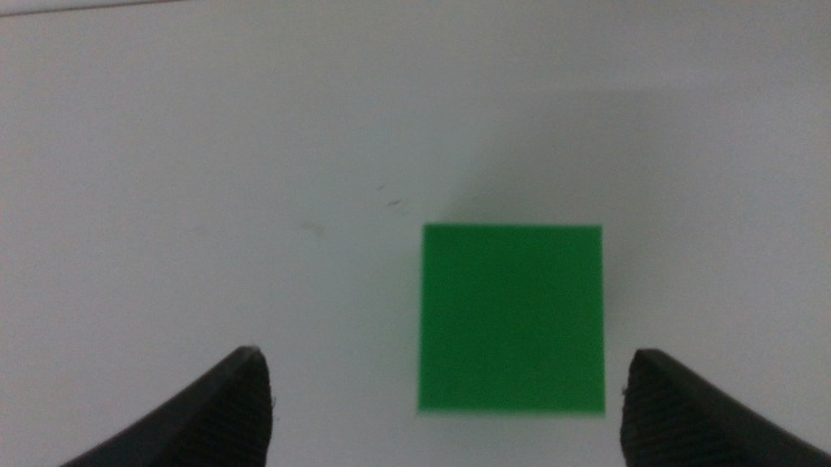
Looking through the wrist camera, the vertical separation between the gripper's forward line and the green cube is 0.3 centimetres up.
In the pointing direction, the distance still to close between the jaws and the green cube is 4.7 centimetres.
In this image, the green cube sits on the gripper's right.
